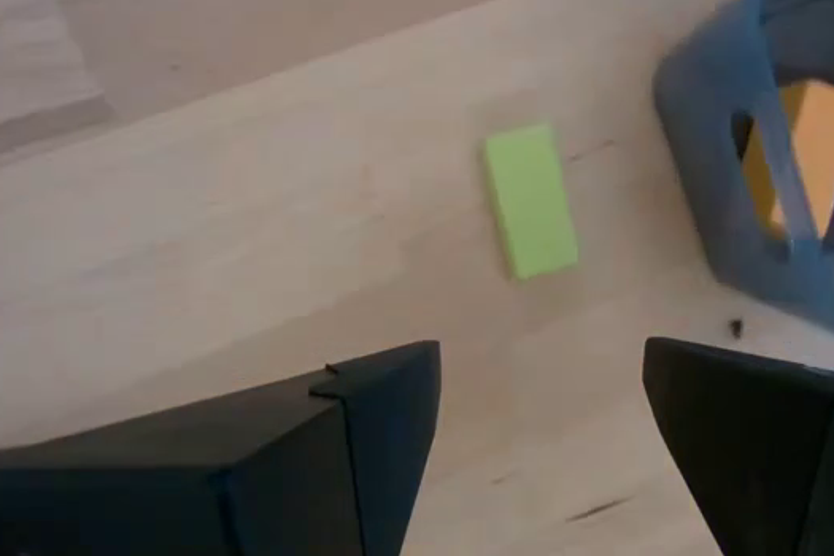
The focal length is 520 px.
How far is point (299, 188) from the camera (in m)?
0.208
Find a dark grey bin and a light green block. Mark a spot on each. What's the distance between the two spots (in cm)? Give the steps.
Dark grey bin: pixel (725, 224), depth ≈ 22.1 cm
Light green block: pixel (531, 200), depth ≈ 21.5 cm
Offset in the image plane ≈ 8.5 cm
Depth offset = 22.1 - 21.5 = 0.6 cm
Distance = √(offset in the image plane² + depth offset²) = √(8.5² + 0.6²) = 8.5 cm
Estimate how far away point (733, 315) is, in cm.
26.1
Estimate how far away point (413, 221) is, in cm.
21.9
